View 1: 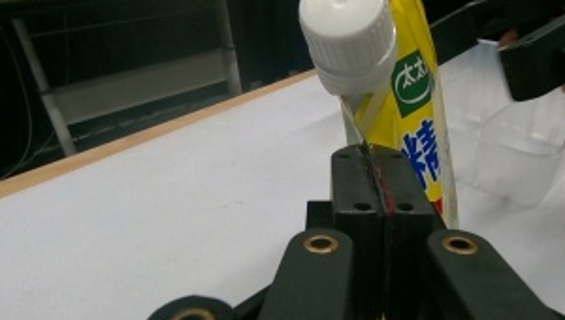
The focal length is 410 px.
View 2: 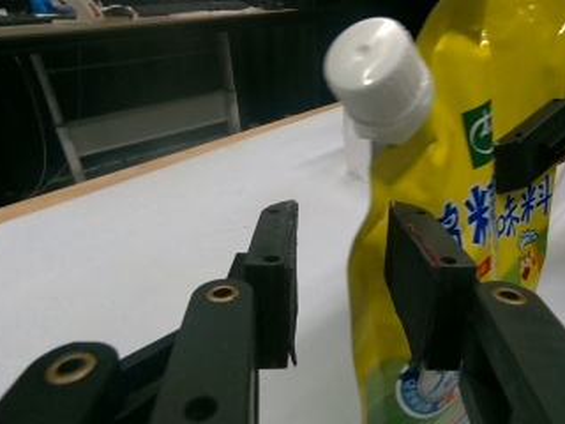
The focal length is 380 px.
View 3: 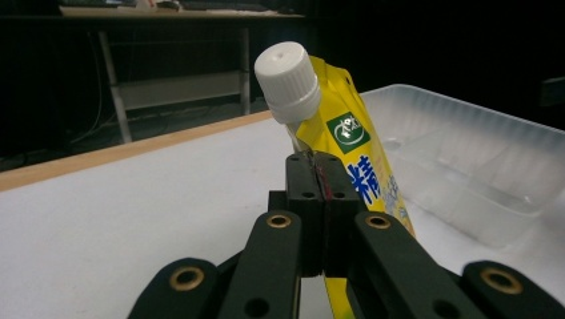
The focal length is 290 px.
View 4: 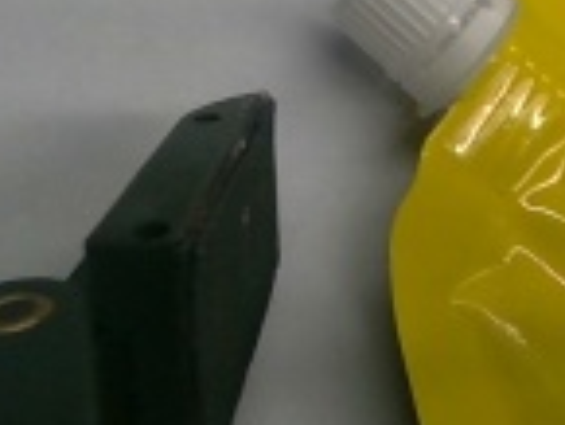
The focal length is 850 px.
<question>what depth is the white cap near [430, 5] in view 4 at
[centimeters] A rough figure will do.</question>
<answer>12 centimetres</answer>
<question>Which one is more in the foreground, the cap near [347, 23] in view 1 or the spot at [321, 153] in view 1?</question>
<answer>the cap near [347, 23] in view 1</answer>
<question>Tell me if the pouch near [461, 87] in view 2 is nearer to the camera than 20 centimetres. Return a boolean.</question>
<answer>true</answer>
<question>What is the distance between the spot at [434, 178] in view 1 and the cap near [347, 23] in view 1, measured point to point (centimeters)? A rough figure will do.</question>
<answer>8 centimetres</answer>
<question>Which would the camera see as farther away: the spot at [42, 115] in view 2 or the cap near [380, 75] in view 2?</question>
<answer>the spot at [42, 115] in view 2</answer>
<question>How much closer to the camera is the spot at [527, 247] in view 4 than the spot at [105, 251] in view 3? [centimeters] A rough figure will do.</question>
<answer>14 centimetres</answer>
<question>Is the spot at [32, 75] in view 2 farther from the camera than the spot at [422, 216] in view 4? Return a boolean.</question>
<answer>true</answer>
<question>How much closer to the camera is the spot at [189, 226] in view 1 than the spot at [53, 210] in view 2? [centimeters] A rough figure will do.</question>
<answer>7 centimetres</answer>
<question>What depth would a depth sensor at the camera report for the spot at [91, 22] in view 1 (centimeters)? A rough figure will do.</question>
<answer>161 centimetres</answer>
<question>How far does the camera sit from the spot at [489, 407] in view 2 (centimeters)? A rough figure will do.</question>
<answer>6 centimetres</answer>
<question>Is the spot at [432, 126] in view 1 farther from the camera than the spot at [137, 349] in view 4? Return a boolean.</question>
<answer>true</answer>
